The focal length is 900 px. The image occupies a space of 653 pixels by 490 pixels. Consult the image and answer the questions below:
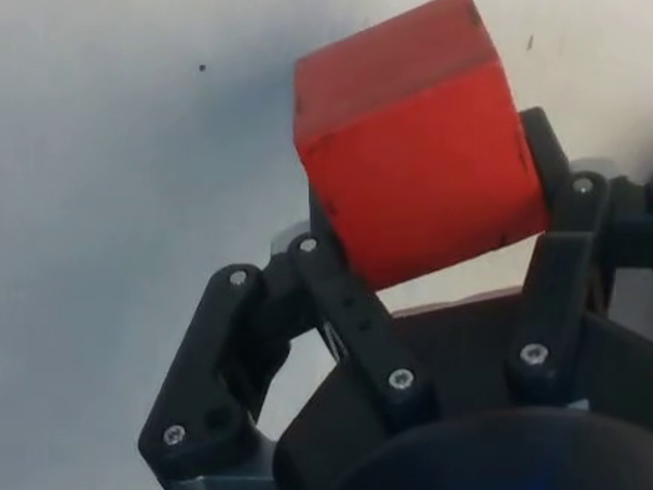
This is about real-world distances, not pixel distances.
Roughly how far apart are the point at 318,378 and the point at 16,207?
146 mm

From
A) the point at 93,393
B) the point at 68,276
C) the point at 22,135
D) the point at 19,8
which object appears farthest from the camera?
the point at 93,393

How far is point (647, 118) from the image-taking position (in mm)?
338

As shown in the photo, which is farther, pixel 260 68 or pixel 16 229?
pixel 16 229

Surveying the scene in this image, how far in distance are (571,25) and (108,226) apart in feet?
0.61

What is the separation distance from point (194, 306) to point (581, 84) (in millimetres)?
174

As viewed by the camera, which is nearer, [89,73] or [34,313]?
[89,73]

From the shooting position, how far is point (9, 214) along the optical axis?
348mm

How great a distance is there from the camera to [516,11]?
315mm

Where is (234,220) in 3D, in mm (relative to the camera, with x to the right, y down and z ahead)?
(-36, -10, 353)

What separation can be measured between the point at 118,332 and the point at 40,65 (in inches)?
4.63

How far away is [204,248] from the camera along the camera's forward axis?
35.9 centimetres

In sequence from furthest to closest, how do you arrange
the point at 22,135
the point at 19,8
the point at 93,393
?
1. the point at 93,393
2. the point at 22,135
3. the point at 19,8

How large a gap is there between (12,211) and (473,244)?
0.725 feet

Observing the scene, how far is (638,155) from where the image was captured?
0.35m

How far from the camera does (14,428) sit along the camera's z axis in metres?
0.41

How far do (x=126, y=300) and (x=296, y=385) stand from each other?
8.5 cm

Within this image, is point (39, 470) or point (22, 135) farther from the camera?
point (39, 470)

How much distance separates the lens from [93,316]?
374 millimetres

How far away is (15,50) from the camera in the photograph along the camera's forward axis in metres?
0.32

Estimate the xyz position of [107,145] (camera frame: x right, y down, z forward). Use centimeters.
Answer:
(-8.1, -3.7, 33.4)

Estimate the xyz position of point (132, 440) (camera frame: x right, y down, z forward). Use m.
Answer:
(-0.090, 0.091, 0.412)

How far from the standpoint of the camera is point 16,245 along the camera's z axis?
0.35m
